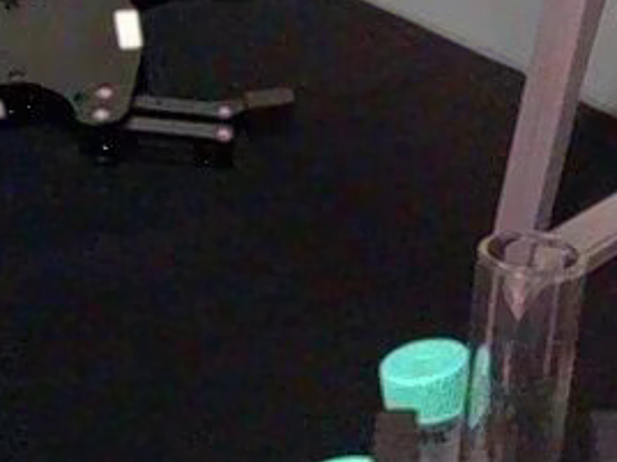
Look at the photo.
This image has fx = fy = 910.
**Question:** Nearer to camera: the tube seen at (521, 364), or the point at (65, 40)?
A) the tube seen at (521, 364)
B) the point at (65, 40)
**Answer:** A

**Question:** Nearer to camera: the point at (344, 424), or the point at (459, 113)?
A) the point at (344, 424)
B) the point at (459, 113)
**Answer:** A

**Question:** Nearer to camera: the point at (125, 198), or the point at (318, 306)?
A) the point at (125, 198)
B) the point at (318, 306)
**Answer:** B

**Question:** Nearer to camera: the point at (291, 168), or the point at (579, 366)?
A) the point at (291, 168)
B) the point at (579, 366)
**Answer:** B

